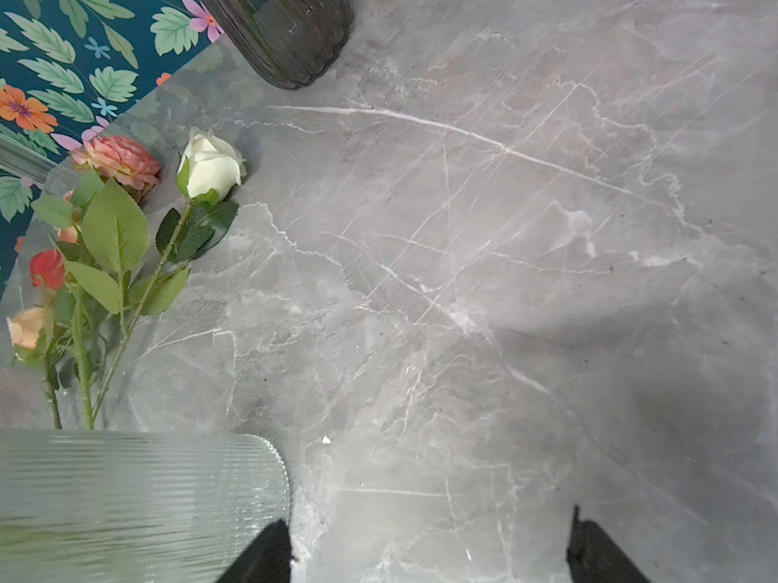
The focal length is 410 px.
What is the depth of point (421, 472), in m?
0.200
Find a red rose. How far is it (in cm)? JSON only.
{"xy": [46, 267], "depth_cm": 41.1}
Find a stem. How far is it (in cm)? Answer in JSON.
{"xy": [180, 227], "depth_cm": 35.8}
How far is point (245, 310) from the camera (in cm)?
31.0
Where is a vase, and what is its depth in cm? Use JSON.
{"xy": [276, 2], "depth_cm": 30.9}
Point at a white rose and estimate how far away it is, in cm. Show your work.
Location: (212, 169)
Edges: (201, 195), (222, 140)
Span in the image = √((222 − 201)² + (195 − 140)²) = 59 px
Physical span ≈ 4.7 cm
Depth = focal length × physical span / span in the image = 410 × 4.7 / 59 = 32.7 cm
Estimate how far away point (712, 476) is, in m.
0.146
